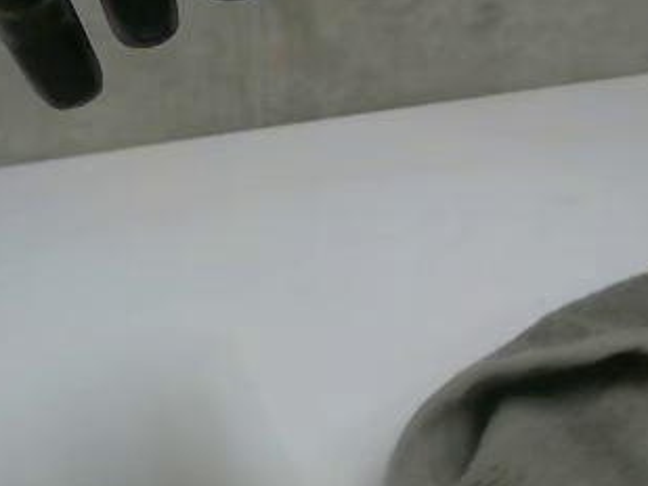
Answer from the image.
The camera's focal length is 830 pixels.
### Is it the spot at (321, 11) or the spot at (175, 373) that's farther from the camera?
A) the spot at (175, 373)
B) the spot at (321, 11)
B) the spot at (321, 11)

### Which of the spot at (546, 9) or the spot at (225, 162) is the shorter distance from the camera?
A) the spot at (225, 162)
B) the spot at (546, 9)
A) the spot at (225, 162)

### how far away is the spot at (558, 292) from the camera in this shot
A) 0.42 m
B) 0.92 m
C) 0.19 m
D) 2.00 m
A) 0.42 m

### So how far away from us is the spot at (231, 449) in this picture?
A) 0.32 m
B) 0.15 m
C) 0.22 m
A) 0.32 m

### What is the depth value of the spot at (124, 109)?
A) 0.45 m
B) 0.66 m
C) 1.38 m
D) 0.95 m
B) 0.66 m

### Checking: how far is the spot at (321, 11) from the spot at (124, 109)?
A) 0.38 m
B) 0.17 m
B) 0.17 m

